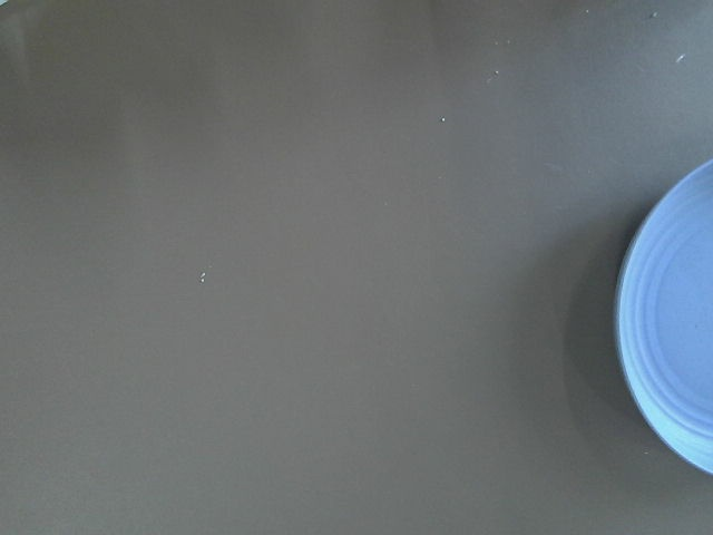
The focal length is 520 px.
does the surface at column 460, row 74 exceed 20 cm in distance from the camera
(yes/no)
yes
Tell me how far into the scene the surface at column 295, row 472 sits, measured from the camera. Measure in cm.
33.8
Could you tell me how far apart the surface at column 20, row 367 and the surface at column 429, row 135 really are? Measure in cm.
29.9
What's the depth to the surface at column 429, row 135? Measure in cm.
34.3
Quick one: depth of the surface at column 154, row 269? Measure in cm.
32.8
